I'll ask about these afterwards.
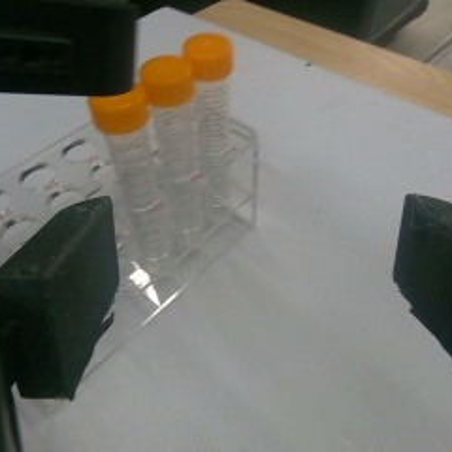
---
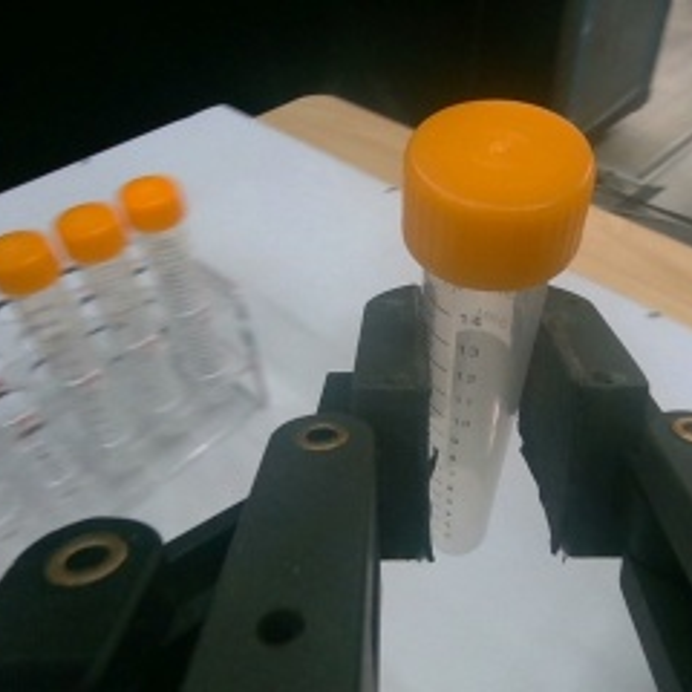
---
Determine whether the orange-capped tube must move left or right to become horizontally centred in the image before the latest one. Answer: right
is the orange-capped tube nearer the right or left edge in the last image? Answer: right
